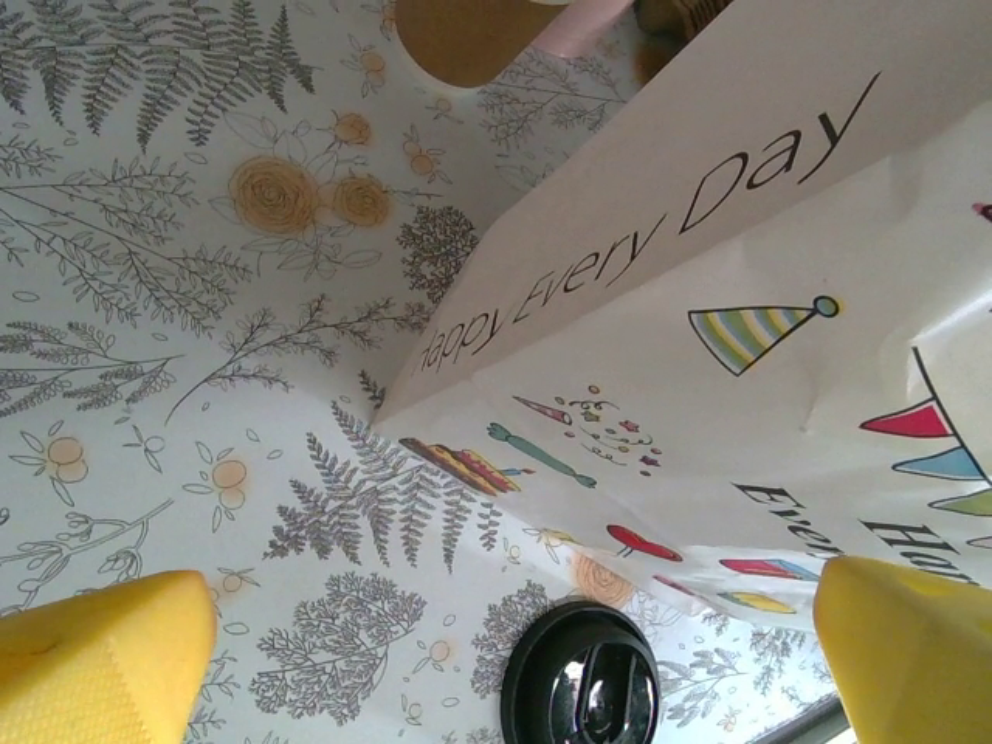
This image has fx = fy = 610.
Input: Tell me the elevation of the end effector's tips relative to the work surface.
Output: About 18.8 centimeters
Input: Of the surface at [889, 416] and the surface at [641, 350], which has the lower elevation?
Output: The surface at [641, 350]
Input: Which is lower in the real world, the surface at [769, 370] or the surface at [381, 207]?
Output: The surface at [381, 207]
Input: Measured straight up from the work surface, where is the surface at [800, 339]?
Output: About 21.1 centimeters
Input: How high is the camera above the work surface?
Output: About 27.6 centimeters
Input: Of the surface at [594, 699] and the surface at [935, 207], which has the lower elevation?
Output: The surface at [594, 699]
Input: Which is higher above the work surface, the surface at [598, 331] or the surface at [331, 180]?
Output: The surface at [598, 331]
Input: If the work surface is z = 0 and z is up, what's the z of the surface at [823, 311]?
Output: About 21.8 centimeters
